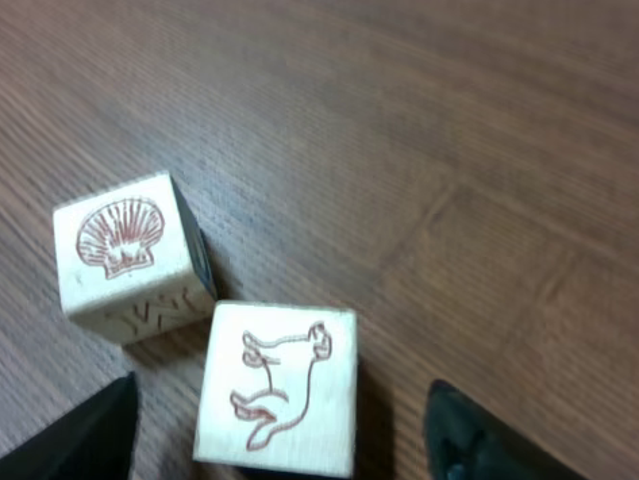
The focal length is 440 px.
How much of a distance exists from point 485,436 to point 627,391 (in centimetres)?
6.3

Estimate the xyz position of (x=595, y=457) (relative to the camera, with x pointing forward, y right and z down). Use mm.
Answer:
(105, 63, 50)

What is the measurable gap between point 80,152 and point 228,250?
0.227 feet

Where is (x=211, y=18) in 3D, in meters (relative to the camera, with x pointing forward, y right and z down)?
(0.177, -0.045, -0.091)

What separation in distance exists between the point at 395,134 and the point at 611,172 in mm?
65

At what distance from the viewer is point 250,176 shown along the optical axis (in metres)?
0.141

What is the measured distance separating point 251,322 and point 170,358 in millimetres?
40

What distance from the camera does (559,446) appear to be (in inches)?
4.17

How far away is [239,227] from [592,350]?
0.327ft

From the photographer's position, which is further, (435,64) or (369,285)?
(435,64)

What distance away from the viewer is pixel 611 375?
0.113 m

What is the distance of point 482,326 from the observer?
11.9cm

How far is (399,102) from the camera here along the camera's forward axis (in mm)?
154

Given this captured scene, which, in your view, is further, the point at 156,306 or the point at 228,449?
the point at 156,306

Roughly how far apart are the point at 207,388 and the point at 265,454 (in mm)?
16

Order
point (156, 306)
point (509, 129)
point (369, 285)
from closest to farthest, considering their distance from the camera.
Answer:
point (156, 306), point (369, 285), point (509, 129)

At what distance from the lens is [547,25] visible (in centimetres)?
16.8

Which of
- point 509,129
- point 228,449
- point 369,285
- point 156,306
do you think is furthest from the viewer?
point 509,129

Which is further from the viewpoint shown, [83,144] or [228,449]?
[83,144]

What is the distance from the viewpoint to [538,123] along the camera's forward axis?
148mm

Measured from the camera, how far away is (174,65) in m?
0.165

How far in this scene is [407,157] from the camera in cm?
14.3

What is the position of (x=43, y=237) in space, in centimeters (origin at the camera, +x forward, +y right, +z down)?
(13.3, -8.8, -0.1)
